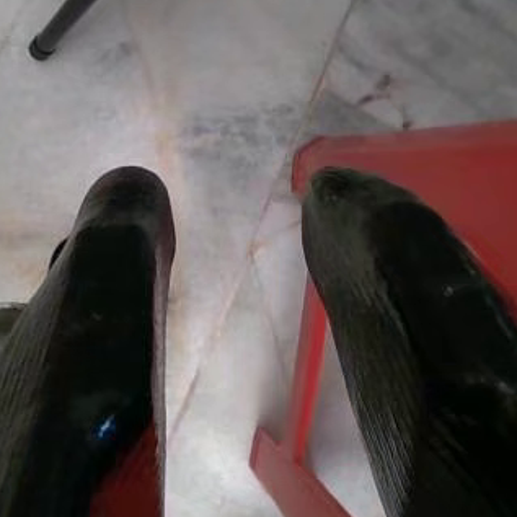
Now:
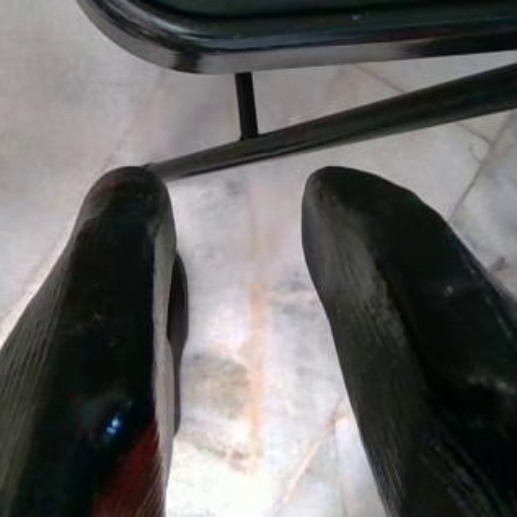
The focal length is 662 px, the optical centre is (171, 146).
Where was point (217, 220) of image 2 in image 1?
[114, 82]
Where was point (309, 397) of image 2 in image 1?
[226, 233]
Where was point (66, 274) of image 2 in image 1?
on the gripper
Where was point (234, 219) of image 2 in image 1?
[131, 77]
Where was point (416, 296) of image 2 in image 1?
on the gripper
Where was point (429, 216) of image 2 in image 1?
on the gripper
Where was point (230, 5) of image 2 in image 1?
out of view
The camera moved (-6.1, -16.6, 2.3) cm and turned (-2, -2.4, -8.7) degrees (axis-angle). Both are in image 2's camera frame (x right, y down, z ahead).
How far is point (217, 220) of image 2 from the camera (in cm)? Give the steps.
Match in image 1: (114, 82)
Lens distortion: small
With the camera's turn undone = (114, 82) rotated by (2, 2.4, 8.7) degrees = (154, 53)
Parallax in y = 53 - 220 = -167 px
Pixels from centre = 53 - 146 = -93 px
Depth = (focal length * move down - pixels from centre * move ahead) / parallax = (662 * (-16.6) - (-93) * 2.3) / (-167) = (-10989.2 - (-213.9)) / (-167) = -10775.3 / (-167) = 64.5 cm
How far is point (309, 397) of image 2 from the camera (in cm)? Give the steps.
Match in image 1: (226, 233)
Lens distortion: small
With the camera's turn undone = (226, 233) rotated by (2, 2.4, 8.7) degrees = (242, 219)
Parallax in y = 219 - 397 = -178 px
Pixels from centre = 219 - 146 = 73 px
Depth = (focal length * move down - pixels from centre * move ahead) / parallax = (662 * (-16.6) - 73 * 2.3) / (-178) = (-10989.2 - 167.9) / (-178) = -11157.1 / (-178) = 62.7 cm
